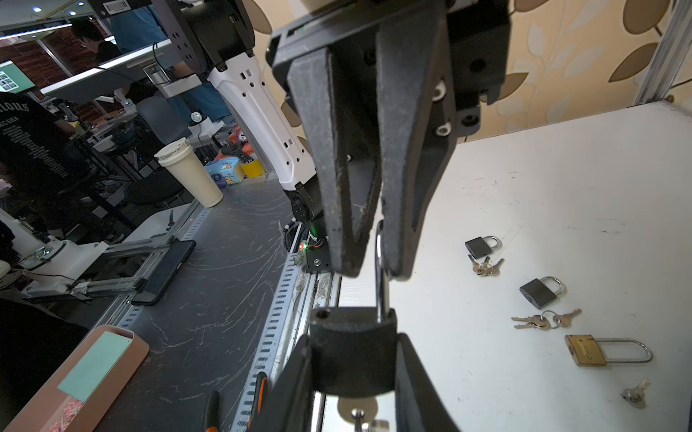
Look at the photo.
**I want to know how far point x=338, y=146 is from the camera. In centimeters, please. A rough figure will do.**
Approximately 9 cm

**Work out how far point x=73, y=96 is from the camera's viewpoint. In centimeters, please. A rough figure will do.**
Approximately 63 cm

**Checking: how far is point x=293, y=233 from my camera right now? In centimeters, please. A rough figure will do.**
Approximately 55 cm

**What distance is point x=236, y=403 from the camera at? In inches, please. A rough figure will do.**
Approximately 14 in

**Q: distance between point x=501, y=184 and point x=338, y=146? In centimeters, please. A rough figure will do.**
Approximately 52 cm

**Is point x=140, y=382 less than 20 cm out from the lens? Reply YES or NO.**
NO

